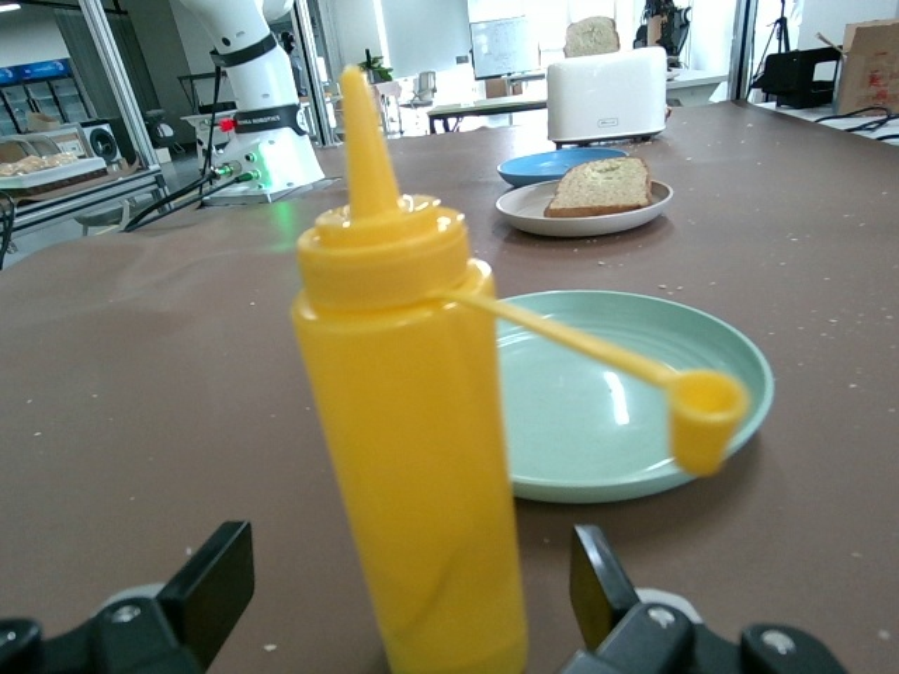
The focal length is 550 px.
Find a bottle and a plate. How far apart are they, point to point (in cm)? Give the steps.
Bottle: at (401, 358), depth ≈ 10.9 cm
Plate: at (585, 424), depth ≈ 28.1 cm
Gap in the image plane ≈ 8.8 cm
Depth gap = 28.1 - 10.9 = 17.2 cm
Straight-line distance = sqrt(gap in the image plane^2 + depth gap^2) = sqrt(8.8^2 + 17.2^2) = 19.3 cm
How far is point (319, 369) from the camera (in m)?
0.118
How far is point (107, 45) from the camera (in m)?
1.636
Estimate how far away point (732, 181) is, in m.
0.713
